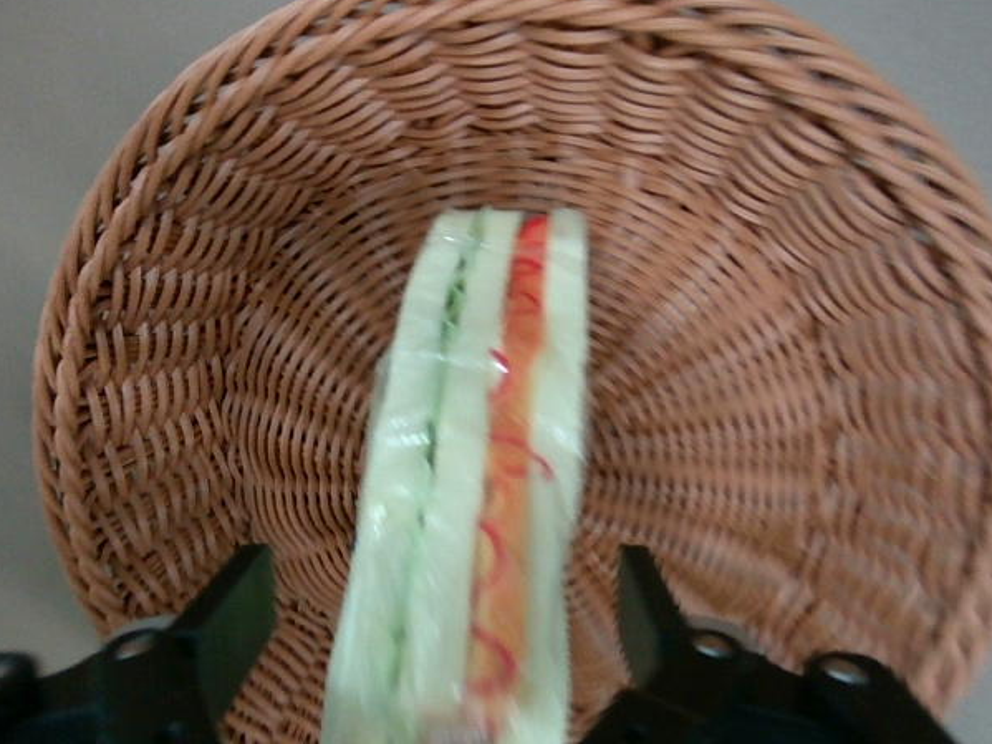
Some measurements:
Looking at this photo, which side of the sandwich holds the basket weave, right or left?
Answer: right
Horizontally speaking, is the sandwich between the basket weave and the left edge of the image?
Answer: yes
